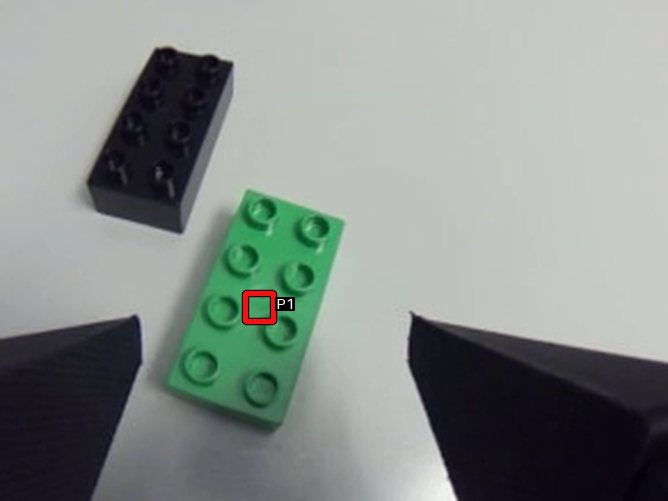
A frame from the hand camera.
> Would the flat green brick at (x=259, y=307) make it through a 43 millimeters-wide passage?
Yep.
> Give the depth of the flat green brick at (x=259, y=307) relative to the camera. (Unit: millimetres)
137
